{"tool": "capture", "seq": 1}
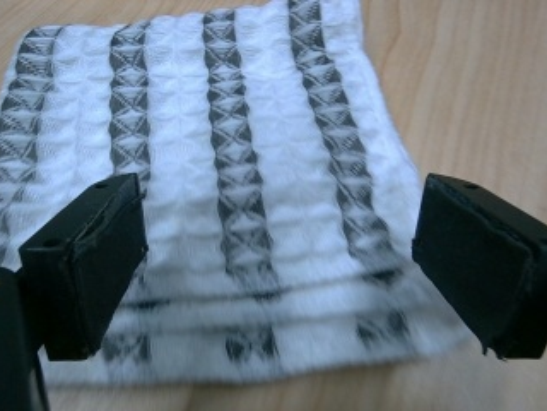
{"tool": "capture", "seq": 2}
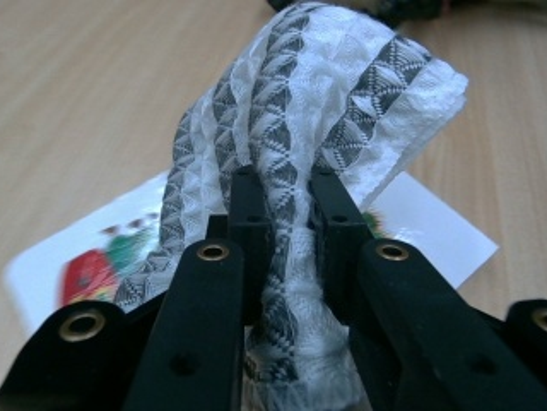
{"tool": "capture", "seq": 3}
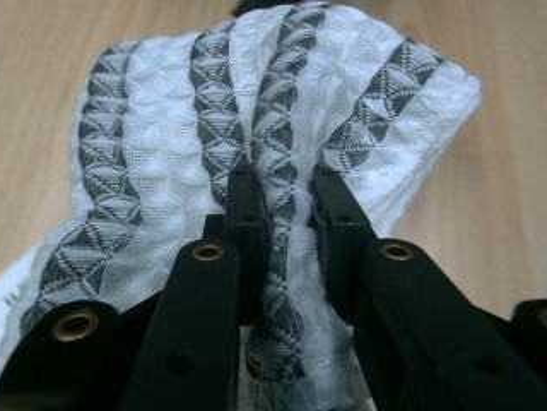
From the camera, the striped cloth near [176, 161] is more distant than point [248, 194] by 22mm.
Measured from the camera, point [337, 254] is 84mm away.
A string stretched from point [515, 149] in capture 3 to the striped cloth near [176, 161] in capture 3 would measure 126mm.
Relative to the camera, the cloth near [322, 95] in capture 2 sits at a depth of 111mm.
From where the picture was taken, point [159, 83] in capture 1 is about 154mm away.
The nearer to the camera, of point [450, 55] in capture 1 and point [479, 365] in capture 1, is point [479, 365] in capture 1.
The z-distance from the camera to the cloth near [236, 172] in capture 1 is 136mm.
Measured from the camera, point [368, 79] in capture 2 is 114mm away.
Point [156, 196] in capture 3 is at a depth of 110mm.
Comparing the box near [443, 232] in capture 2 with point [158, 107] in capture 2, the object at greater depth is point [158, 107] in capture 2.
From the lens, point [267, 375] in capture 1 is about 104mm away.
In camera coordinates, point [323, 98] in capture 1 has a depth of 153mm.
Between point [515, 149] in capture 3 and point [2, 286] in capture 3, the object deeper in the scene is point [515, 149] in capture 3.
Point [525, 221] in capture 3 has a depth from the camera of 133mm.
